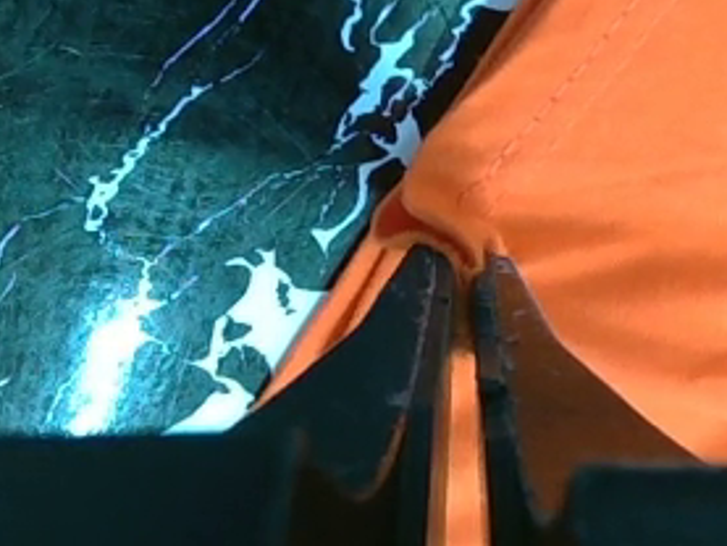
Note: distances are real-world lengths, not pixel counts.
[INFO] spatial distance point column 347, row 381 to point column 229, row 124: 5 cm
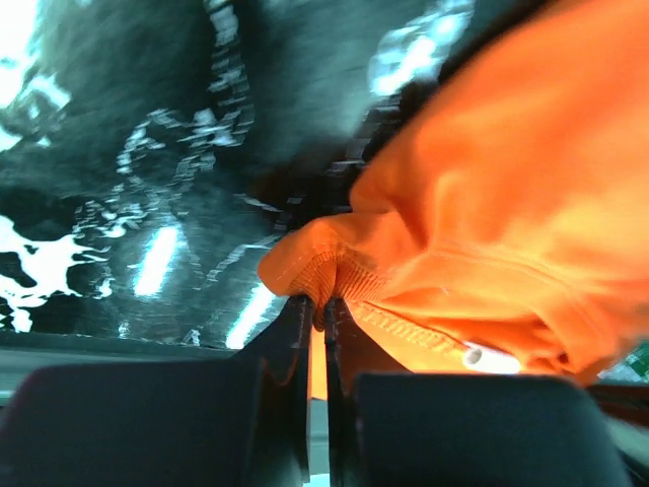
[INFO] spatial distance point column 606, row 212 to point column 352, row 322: 12 cm
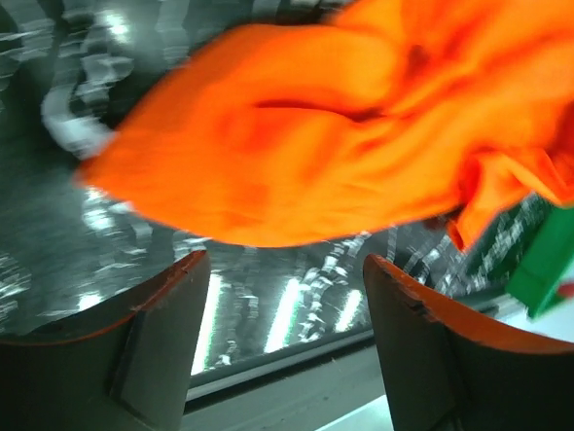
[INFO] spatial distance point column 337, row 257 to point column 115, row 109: 20 cm
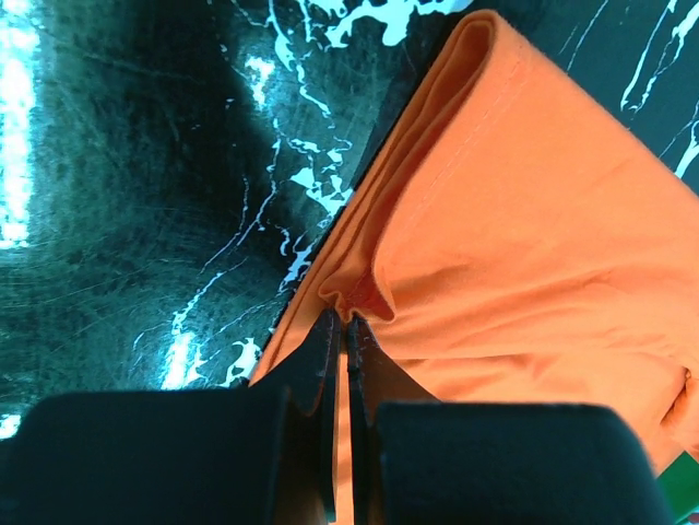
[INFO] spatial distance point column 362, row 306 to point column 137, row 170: 8 cm
